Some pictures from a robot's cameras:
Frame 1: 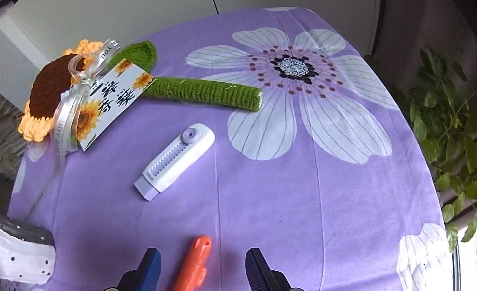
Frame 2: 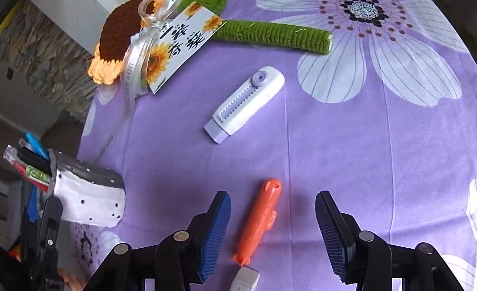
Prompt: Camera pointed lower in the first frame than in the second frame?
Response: no

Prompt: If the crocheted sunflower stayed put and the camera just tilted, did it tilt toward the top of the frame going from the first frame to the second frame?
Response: no

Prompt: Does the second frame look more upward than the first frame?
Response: no

